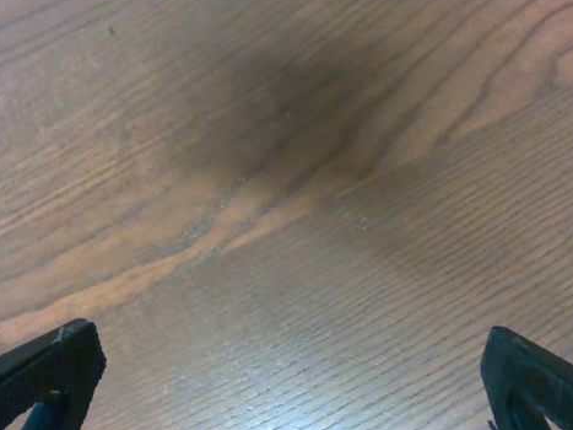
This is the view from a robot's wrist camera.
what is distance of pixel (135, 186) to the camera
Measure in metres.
approximately 0.256 metres
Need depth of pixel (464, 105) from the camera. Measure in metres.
approximately 0.236 metres
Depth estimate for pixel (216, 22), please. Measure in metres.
approximately 0.265 metres
